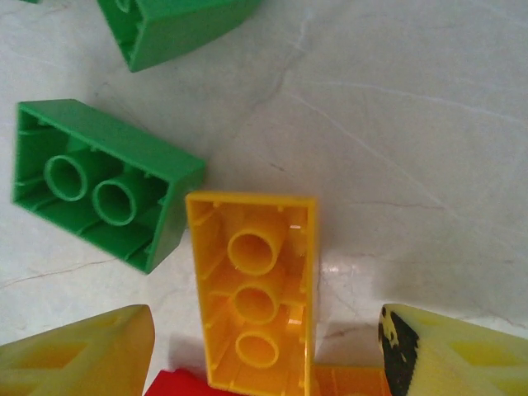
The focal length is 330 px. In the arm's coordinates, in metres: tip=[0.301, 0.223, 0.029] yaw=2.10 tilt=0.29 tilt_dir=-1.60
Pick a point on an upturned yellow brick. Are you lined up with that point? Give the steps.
Upturned yellow brick: at (256, 289)
Going straight down, the gripper lands at: (265, 321)
Gap right in the image ≈ -0.003 m
Gap up in the image ≈ 0.009 m
Image right, in the arm's axes = (cos(yaw), sin(yaw)) = (cos(2.10), sin(2.10)) = (-0.505, 0.863)
Image up, in the arm's axes = (-sin(yaw), cos(yaw)) = (-0.863, -0.505)
Move = gap right * image right + gap up * image up = -0.003 * (-0.505, 0.863) + 0.009 * (-0.863, -0.505) = (-0.006, -0.007) m
Target = tip + move = (0.301, 0.223) + (-0.006, -0.007) = (0.295, 0.216) m
Distance to move = sqrt((-0.006)^2 + (-0.007)^2) = 0.009 m
Lined up (within 0.02 m)? 0.009 < 0.02, so yes
